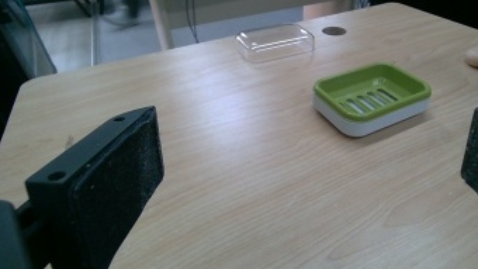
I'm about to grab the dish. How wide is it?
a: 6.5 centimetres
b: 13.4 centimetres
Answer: b: 13.4 centimetres
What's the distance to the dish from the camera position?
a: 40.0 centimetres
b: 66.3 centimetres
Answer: a: 40.0 centimetres
